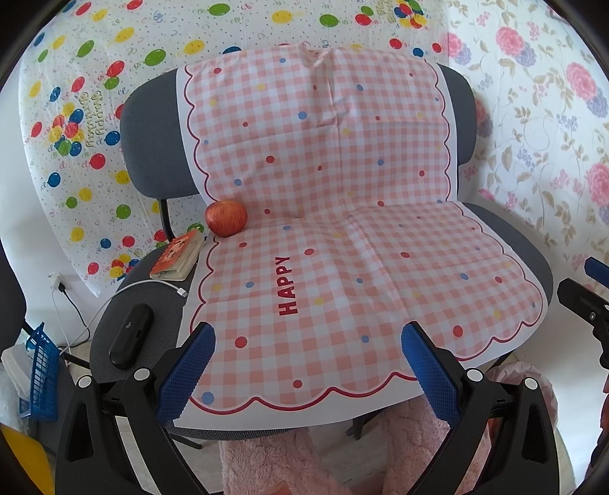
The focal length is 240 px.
[request] Determine whether the red apple is wider than 10cm. Yes or no?
[reply] No
[request] Please tell me the depth of the grey chair as seen from the camera. Use a full sentence.
[reply] The distance between the lens and the grey chair is 32.4cm.
[request] Looking at this photo, what's the depth of the small book? Use a full sentence.
[reply] The small book sits 35.2cm from the camera.
[request] How long would a straight line from the red apple near (226, 217) to the small book near (178, 254) be? Use a full sentence.
[reply] The distance separating the red apple and the small book is roughly 10.9cm.
